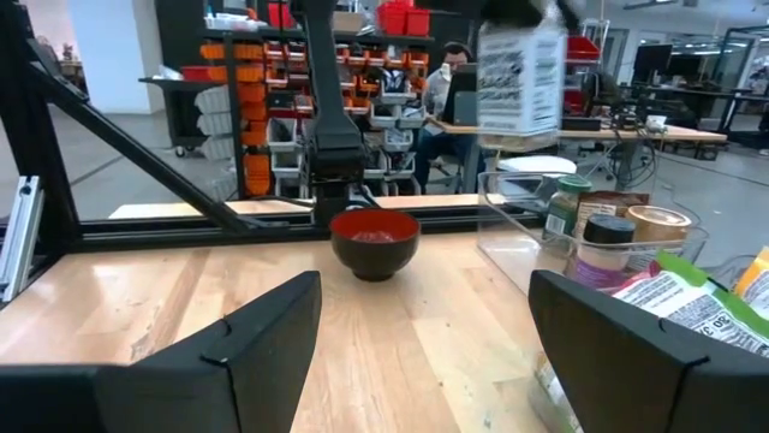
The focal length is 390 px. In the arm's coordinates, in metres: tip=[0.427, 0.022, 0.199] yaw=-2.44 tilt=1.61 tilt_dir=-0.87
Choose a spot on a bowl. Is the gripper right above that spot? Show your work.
Bowl: pixel (369, 247)
Spot straight below the gripper: below the image
Offset right in the image ≈ -0.029 m
Offset up in the image ≈ 0.314 m
Image right, in the arm's axes = (cos(yaw), sin(yaw)) = (cos(-2.44), sin(-2.44)) = (-0.764, -0.645)
Image up, in the arm's axes = (-sin(yaw), cos(yaw)) = (0.645, -0.764)
Move = offset right × image right + offset up × image up = -0.029 × (-0.764, -0.645) + 0.314 × (0.645, -0.764) = (0.225, -0.221) m
Target = tip + move = (0.427, 0.022) + (0.225, -0.221) = (0.652, -0.199) m
Length of the move = √(0.225² + (-0.221)²) = 0.315 m
Lined up (within 0.02 m)? 0.315 ≥ 0.02, so no
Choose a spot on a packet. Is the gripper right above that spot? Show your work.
Packet: pixel (602, 202)
Spot straight below the gripper: below the image
Offset right in the image ≈ 0.245 m
Offset up in the image ≈ 0.339 m
Image right, in the arm's axes = (cos(yaw), sin(yaw)) = (cos(-2.44), sin(-2.44)) = (-0.764, -0.645)
Image up, in the arm's axes = (-sin(yaw), cos(yaw)) = (0.645, -0.764)
Move = offset right × image right + offset up × image up = 0.245 × (-0.764, -0.645) + 0.339 × (0.645, -0.764) = (0.031, -0.417) m
Target = tip + move = (0.427, 0.022) + (0.031, -0.417) = (0.458, -0.395) m
Length of the move = √(0.031² + (-0.417)²) = 0.418 m
Lined up (within 0.02 m)? 0.418 ≥ 0.02, so no
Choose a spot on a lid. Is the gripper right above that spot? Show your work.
Lid: pixel (609, 229)
Spot straight below the gripper: below the image
Offset right in the image ≈ 0.208 m
Offset up in the image ≈ 0.256 m
Image right, in the arm's axes = (cos(yaw), sin(yaw)) = (cos(-2.44), sin(-2.44)) = (-0.764, -0.645)
Image up, in the arm's axes = (-sin(yaw), cos(yaw)) = (0.645, -0.764)
Move = offset right × image right + offset up × image up = 0.208 × (-0.764, -0.645) + 0.256 × (0.645, -0.764) = (0.006, -0.330) m
Target = tip + move = (0.427, 0.022) + (0.006, -0.330) = (0.433, -0.308) m
Length of the move = √(0.006² + (-0.330)²) = 0.330 m
Lined up (within 0.02 m)? 0.330 ≥ 0.02, so no
